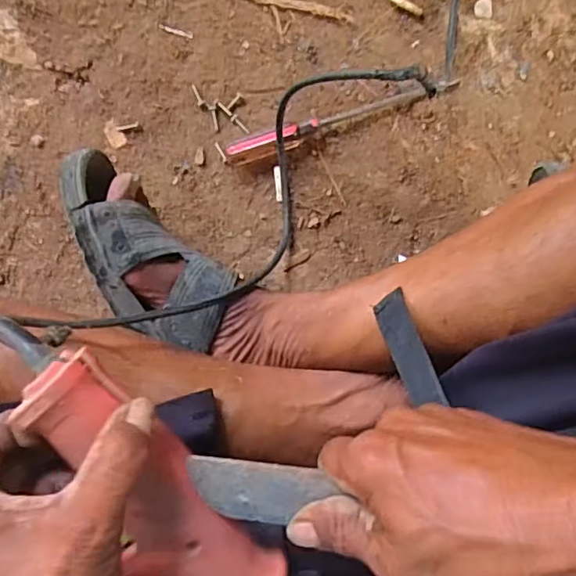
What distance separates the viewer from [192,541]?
278 millimetres

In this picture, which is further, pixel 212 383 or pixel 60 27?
pixel 60 27

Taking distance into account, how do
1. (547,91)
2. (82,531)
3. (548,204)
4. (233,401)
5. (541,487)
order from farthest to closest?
(547,91) → (233,401) → (548,204) → (82,531) → (541,487)

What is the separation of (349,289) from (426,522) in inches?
8.26

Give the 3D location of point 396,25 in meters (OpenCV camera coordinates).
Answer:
(0.095, -0.229, 0.483)

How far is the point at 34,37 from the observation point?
507 millimetres

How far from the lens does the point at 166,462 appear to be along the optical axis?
26.8 centimetres

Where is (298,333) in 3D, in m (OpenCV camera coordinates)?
(0.008, 0.034, 0.405)

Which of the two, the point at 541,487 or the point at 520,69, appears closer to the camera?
the point at 541,487

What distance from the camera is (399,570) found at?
21.1 centimetres

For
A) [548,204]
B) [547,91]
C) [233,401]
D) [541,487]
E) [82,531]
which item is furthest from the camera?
[547,91]

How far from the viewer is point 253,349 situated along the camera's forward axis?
418 millimetres

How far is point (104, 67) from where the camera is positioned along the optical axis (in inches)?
19.79

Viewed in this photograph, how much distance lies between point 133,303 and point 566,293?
28.3cm

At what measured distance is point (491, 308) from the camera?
319 millimetres

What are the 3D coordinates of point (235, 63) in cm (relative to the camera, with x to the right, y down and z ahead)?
(-4.7, -19.9, 49.2)

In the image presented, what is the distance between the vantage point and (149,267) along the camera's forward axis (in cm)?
40.4

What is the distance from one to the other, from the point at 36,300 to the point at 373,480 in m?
0.400

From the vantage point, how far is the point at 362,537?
23.0 cm

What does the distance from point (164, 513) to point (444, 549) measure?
0.454 ft

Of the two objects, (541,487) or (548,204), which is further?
(548,204)

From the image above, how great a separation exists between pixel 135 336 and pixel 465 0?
1.285 feet

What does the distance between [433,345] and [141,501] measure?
0.635 ft
